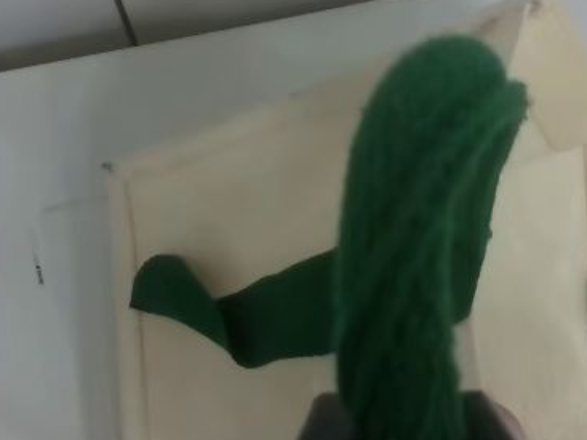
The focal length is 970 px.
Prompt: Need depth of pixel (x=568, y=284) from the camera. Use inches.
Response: 17.5

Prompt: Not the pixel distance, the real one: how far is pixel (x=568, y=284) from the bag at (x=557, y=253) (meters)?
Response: 0.015

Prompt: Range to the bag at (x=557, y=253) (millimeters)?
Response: 446

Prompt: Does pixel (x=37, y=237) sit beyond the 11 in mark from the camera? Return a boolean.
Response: true

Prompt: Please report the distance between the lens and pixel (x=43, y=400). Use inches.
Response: 18.3

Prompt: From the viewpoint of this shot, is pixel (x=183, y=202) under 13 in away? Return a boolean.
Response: false

